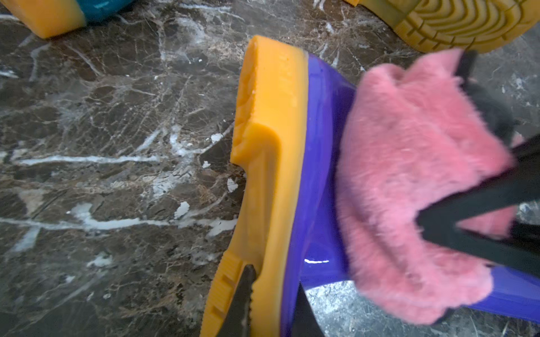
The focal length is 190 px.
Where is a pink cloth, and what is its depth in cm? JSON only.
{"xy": [420, 150], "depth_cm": 8.5}
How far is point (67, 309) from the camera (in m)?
0.11
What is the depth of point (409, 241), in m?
0.09
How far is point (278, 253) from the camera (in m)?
0.07
